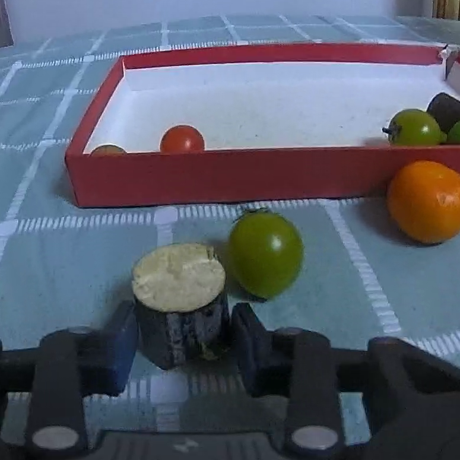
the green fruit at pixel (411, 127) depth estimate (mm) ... 241
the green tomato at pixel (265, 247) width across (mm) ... 32
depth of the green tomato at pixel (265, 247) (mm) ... 166
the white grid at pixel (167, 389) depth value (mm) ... 147
